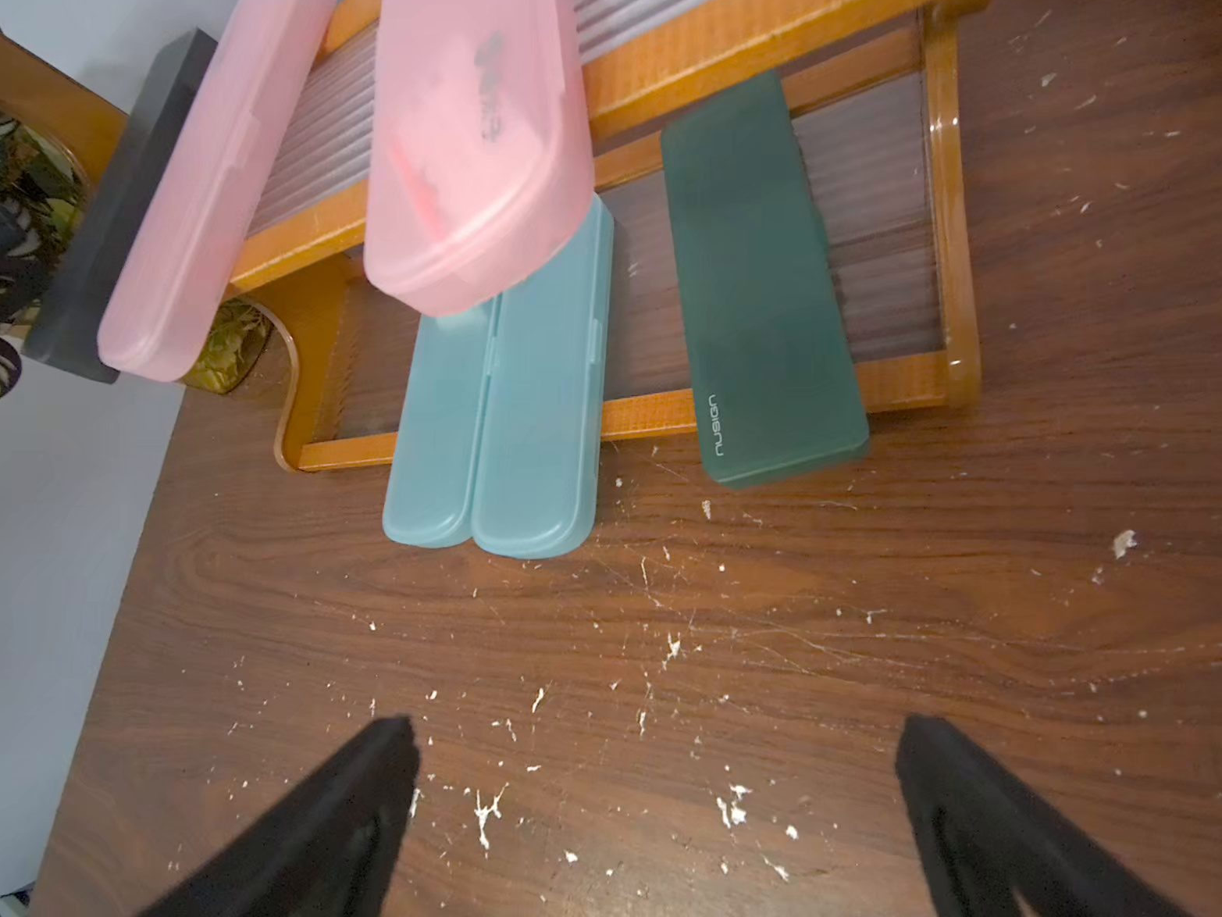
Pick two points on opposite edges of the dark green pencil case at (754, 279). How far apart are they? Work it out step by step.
True size: about 7.0 cm
Edges: (679, 296), (829, 263)
Apparent size = sqrt((829 - 679)^2 + (296 - 263)^2) = 154 px
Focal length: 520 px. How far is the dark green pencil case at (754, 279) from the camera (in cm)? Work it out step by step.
Distance from the camera = focal length * true size / apparent size = 520 * 7.0 / 154 = 23.6 cm
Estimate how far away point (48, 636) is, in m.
0.589
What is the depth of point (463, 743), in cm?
31.3
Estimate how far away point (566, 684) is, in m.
0.289
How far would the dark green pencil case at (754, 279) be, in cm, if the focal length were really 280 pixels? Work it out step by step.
Distance from the camera = focal length * true size / apparent size = 280 * 7.0 / 154 = 12.7 cm
